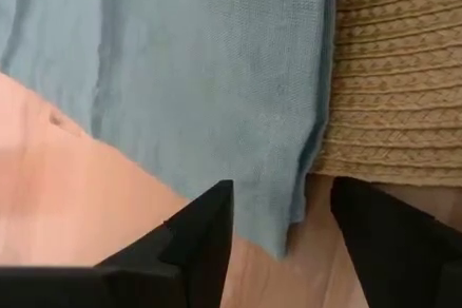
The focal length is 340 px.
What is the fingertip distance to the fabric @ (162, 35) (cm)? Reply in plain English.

Roughly 10.0 centimetres.

